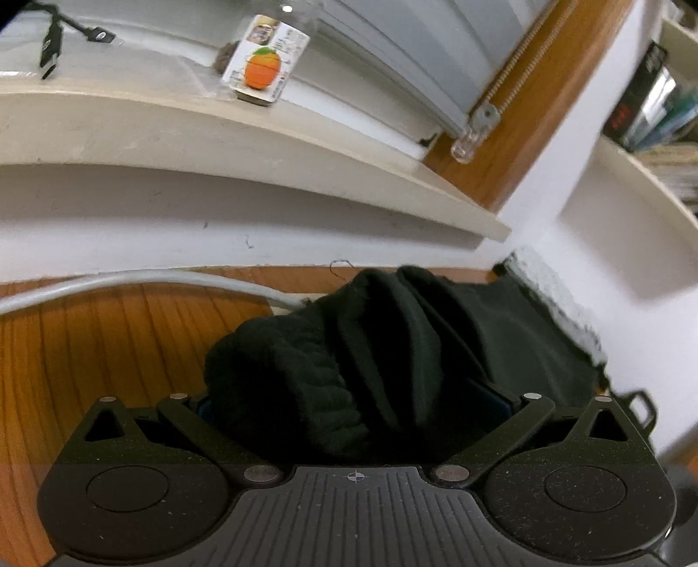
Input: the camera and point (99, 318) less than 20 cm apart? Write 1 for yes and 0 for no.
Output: 1
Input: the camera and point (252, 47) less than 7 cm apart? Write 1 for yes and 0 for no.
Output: 0
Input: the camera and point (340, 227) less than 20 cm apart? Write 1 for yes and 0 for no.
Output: 0
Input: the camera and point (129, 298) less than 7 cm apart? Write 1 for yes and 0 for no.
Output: 0
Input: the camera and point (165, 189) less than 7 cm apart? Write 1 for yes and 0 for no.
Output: 0
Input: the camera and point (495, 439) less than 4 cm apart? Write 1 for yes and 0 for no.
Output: 0
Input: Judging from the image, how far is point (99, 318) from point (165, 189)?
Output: Approximately 7.6 cm
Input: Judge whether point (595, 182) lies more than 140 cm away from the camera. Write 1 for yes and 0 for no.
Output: 0
